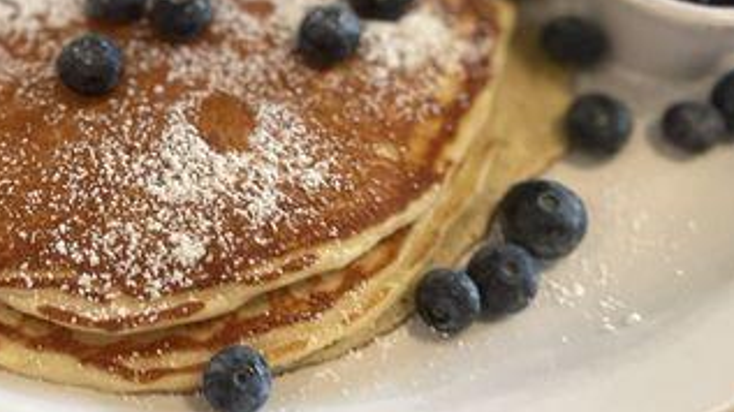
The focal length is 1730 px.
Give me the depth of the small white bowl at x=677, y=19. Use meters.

0.394

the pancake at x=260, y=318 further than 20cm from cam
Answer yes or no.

Yes.

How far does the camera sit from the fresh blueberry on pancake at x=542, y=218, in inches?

14.5

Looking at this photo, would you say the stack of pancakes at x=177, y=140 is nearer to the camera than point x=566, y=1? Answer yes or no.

Yes.

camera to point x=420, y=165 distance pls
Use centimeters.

37.2

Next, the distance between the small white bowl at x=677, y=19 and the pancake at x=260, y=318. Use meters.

0.120

